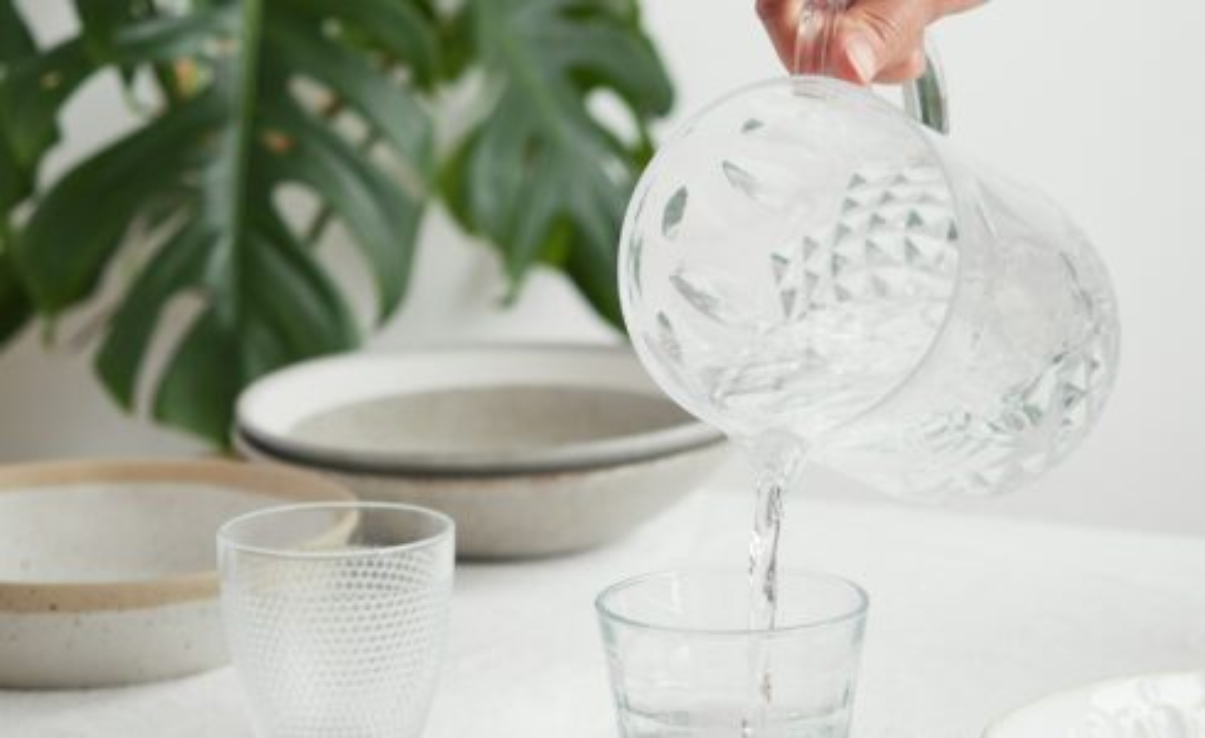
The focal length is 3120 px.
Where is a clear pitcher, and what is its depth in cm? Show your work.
Pixel: (866, 291)
Opposite edges: (640, 183), (1102, 404)
Size in the image = √((1102 − 640)² + (404 − 183)²) = 512 px
Physical size ≈ 17.6 cm
Distance from the camera = focal length × physical size ÷ size in the image = 3120 × 17.6 ÷ 512 = 107.3 cm
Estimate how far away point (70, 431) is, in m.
2.049
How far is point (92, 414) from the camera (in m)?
2.052
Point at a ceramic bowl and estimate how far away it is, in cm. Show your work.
Pixel: (490, 441)
Opposite edges: (239, 412), (721, 461)
Size in the image = √((721 − 239)² + (461 − 412)²) = 484 px
Physical size ≈ 21.7 cm
Distance from the camera = focal length × physical size ÷ size in the image = 3120 × 21.7 ÷ 484 = 139.9 cm
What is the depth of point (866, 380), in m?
1.068
